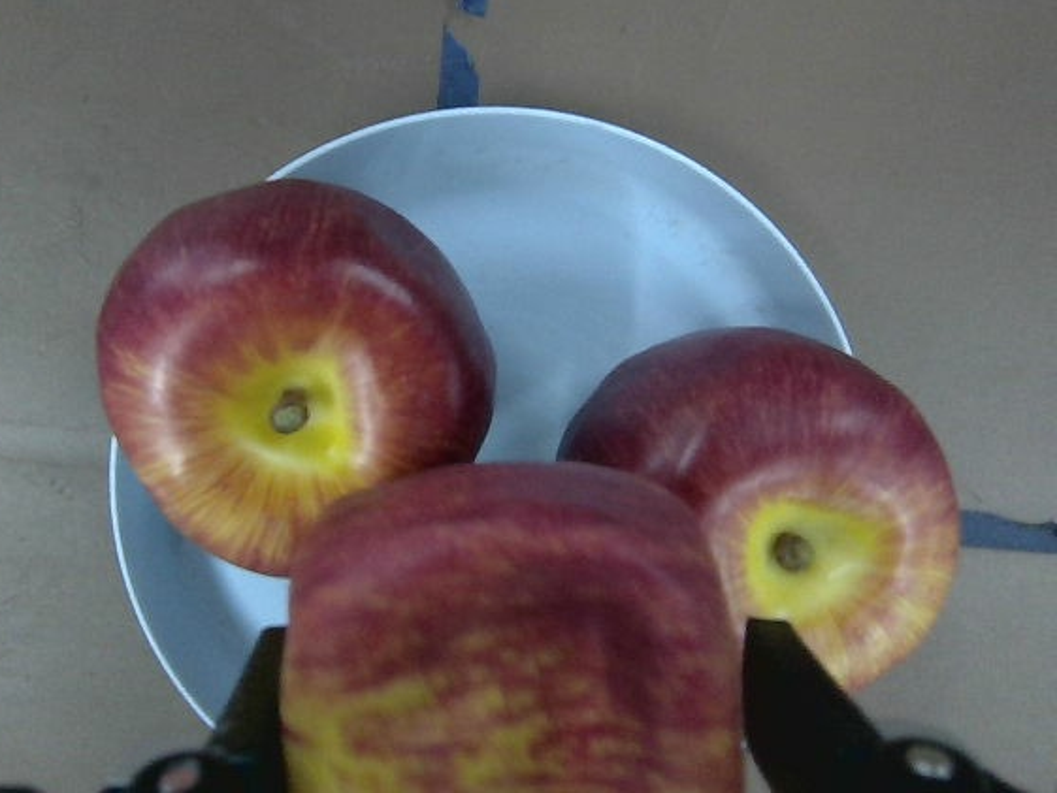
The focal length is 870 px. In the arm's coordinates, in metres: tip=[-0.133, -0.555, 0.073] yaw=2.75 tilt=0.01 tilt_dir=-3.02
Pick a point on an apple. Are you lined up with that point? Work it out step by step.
Apple: at (296, 358)
Going straight down, the gripper lands at: (502, 537)
Gap right in the image ~ -0.040 m
Gap up in the image ~ 0.057 m
Image right, in the arm's axes = (cos(yaw), sin(yaw)) = (cos(2.75), sin(2.75)) = (-0.924, 0.382)
Image up, in the arm's axes = (-sin(yaw), cos(yaw)) = (-0.382, -0.924)
Move = gap right * image right + gap up * image up = -0.040 * (-0.924, 0.382) + 0.057 * (-0.382, -0.924) = (0.015, -0.068) m
New position = tip + move = (-0.133, -0.555) + (0.015, -0.068) = (-0.118, -0.623) m
Distance to move = sqrt(0.015**2 + (-0.068)**2) = 0.070 m
Lined up (within 0.02 m)? 0.070 >= 0.02, so no
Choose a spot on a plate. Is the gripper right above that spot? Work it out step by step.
Plate: at (594, 245)
Going straight down, the gripper lands at: (502, 537)
Gap right in the image ~ 0.023 m
Gap up in the image ~ 0.078 m
Image right, in the arm's axes = (cos(yaw), sin(yaw)) = (cos(2.75), sin(2.75)) = (-0.924, 0.382)
Image up, in the arm's axes = (-sin(yaw), cos(yaw)) = (-0.382, -0.924)
Move = gap right * image right + gap up * image up = 0.023 * (-0.924, 0.382) + 0.078 * (-0.382, -0.924) = (-0.051, -0.063) m
New position = tip + move = (-0.133, -0.555) + (-0.051, -0.063) = (-0.184, -0.618) m
Distance to move = sqrt((-0.051)**2 + (-0.063)**2) = 0.081 m
Lined up (within 0.02 m)? 0.081 >= 0.02, so no
